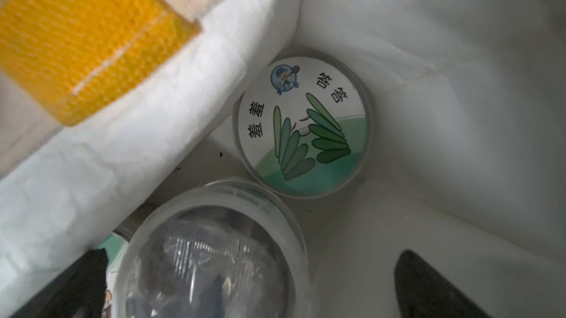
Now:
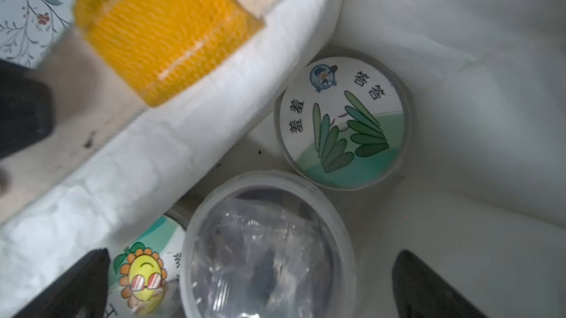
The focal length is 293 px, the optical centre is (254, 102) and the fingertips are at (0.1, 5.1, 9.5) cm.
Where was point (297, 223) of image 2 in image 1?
[248, 245]
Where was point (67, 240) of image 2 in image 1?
out of view
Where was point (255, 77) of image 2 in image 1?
[192, 92]
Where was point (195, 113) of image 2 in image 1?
[121, 133]
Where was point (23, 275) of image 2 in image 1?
out of view
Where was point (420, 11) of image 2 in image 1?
[381, 15]
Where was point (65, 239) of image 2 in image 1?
out of view
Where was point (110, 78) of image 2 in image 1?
[12, 90]
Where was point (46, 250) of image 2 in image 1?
out of view
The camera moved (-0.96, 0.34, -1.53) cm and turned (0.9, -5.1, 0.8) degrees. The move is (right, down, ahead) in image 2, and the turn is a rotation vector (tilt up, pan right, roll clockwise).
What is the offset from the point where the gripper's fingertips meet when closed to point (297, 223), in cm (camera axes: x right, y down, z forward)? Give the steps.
Same point in image 1: (248, 245)
Lens distortion: small
Without the rotation = (248, 245) rotated by (-0.9, 5.1, -0.8) degrees = (276, 251)
Disparity in y = 251 − 223 = 28 px
Pixels from centre = 251 − 102 = 149 px
Depth = (focal length × move down − pixels from centre × move ahead) / disparity = (293 × 0.34 − 149 × (-1.53)) / 28 = (99.62 − (-227.97)) / 28 = 327.59 / 28 = 11.7 cm
Right of the camera ≈ 1.7 cm
Down from the camera ≈ 4.5 cm
From the fingertips = (right, down, depth) − fingertips = (1.7, 4.5, 11.7) − (0.1, 5.1, 9.5) = (1.6, -0.6, 2.2) cm
Between the fingers? no
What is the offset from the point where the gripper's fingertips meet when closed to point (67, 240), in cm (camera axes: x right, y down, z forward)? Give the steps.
Same point in image 1: out of view, so can't triangulate
Depth by eye ≈ 9.0 cm
Right of the camera ≈ -5.8 cm
Down from the camera ≈ 4.0 cm
From the fingertips = (right, down, depth) − fingertips = (-5.8, 4.0, 9.0) − (0.1, 5.1, 9.5) = (-5.9, -1.1, -0.5) cm
Between the fingers? no
